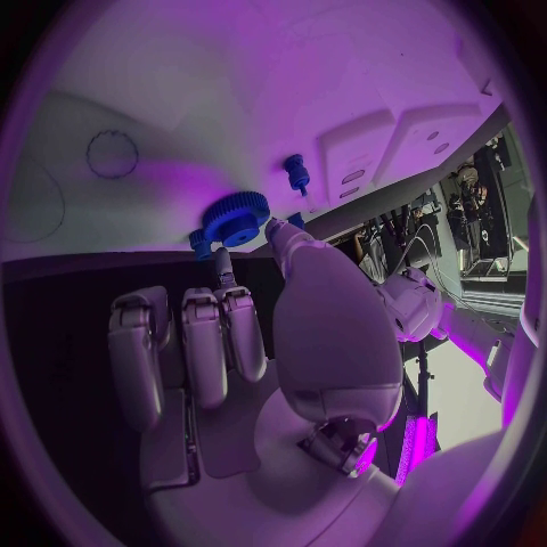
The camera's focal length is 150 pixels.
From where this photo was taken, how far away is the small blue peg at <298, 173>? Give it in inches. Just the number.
3.7
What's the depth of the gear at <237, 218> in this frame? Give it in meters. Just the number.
0.122
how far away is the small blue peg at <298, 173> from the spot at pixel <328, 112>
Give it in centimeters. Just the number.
3.8
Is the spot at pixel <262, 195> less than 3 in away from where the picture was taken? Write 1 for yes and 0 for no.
0
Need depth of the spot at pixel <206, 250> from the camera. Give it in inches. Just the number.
5.6
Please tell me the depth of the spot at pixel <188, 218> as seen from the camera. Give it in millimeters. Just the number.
113
